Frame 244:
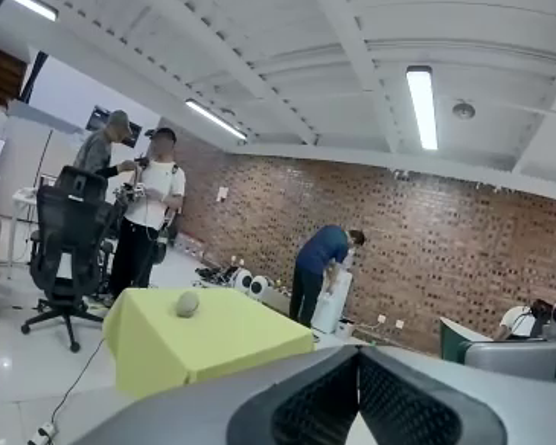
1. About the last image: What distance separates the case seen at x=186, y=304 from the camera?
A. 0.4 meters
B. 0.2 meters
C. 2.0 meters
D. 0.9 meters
D. 0.9 meters
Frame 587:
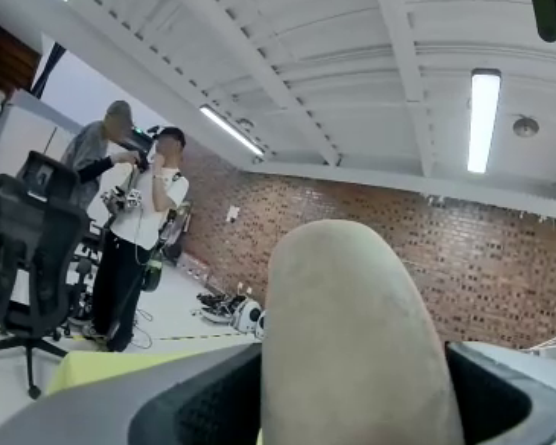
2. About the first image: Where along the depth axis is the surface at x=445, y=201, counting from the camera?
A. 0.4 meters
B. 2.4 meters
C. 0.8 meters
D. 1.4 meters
B. 2.4 meters
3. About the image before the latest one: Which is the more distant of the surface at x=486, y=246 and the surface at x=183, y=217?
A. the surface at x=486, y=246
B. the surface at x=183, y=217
B. the surface at x=183, y=217
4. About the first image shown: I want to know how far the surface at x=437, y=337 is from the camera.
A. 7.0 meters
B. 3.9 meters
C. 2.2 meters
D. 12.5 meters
C. 2.2 meters
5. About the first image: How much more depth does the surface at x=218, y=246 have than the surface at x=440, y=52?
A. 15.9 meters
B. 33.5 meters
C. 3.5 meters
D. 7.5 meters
C. 3.5 meters
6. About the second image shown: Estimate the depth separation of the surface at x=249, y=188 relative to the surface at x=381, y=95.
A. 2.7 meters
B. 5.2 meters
A. 2.7 meters
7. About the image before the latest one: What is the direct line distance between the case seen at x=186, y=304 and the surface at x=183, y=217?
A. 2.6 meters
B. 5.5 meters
B. 5.5 meters
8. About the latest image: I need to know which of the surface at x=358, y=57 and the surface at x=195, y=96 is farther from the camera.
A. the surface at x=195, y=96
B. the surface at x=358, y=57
A. the surface at x=195, y=96
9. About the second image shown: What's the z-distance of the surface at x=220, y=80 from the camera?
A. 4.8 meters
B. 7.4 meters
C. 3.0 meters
C. 3.0 meters
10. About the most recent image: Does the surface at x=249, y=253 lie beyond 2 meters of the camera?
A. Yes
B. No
A. Yes
